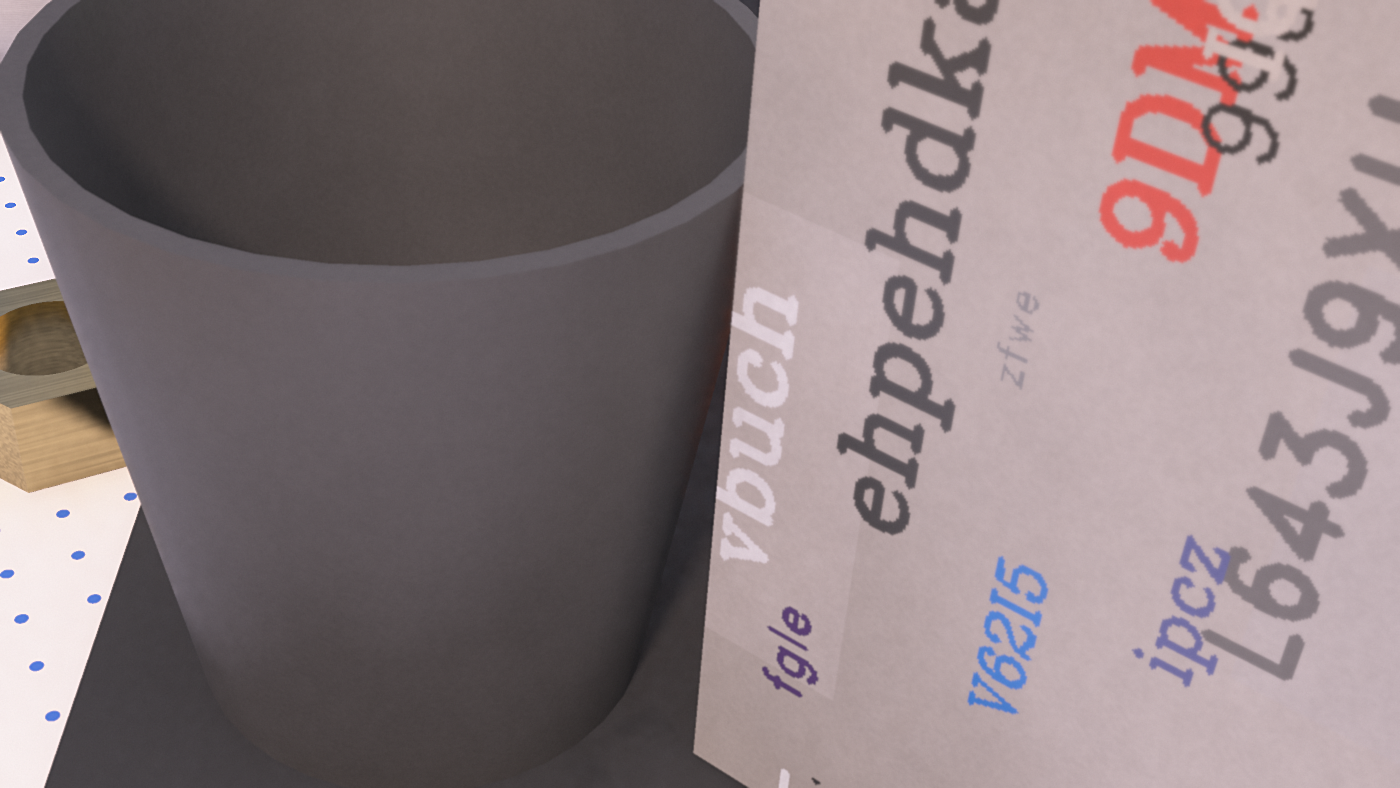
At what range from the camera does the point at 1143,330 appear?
6.90 inches

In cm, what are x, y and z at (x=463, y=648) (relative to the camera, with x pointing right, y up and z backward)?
(-2.9, -3.1, -22.4)

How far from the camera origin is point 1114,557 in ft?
0.62

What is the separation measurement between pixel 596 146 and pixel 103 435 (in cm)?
9.5

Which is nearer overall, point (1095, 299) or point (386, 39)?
point (1095, 299)

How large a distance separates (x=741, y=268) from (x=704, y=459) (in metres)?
0.10

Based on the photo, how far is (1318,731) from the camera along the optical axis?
18.4cm

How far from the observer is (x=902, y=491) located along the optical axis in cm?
20.5

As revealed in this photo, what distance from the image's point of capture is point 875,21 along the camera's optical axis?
178mm

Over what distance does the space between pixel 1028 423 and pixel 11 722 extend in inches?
5.84

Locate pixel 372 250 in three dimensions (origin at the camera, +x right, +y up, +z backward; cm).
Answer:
(-4.8, 2.1, -27.0)

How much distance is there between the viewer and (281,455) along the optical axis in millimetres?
199

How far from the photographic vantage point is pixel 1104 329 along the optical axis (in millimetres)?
178

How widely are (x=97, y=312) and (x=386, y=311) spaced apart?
3.7 centimetres

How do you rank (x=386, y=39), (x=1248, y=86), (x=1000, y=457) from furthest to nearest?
(x=386, y=39) > (x=1000, y=457) > (x=1248, y=86)

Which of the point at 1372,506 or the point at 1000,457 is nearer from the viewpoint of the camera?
the point at 1372,506

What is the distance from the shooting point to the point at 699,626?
27.3 cm

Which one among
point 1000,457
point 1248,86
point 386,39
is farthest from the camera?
point 386,39

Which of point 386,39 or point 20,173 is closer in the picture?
point 20,173

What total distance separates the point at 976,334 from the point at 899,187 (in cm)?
1.7

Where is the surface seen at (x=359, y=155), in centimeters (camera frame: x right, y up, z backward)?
(-4.8, 3.4, -26.3)

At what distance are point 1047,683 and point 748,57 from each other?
83 mm

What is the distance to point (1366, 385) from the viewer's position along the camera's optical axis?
6.43 inches
